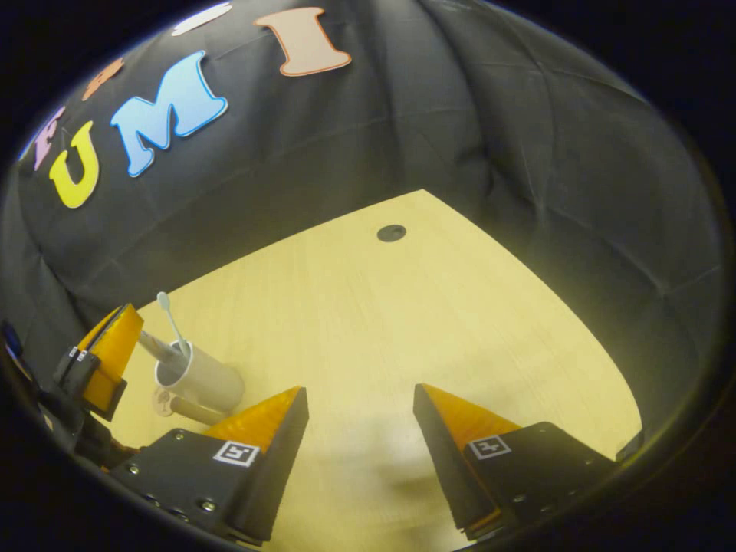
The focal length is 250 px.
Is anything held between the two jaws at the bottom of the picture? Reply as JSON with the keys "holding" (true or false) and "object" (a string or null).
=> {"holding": false, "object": null}
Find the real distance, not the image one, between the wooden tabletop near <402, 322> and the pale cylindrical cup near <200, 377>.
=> I'd say 246 mm.
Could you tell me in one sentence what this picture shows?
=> A fisheye view shows black and orange gripper jaws over a light wood-look table with a pale cup holding a toothbrush-like item, in front of a black curtain decorated with colourful letters.
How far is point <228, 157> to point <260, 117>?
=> Estimated: 121 mm.
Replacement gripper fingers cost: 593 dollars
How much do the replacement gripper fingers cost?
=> The replacement gripper fingers cost 593 dollars.
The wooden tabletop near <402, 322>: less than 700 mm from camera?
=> yes
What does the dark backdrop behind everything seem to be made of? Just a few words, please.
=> Black draped fabric
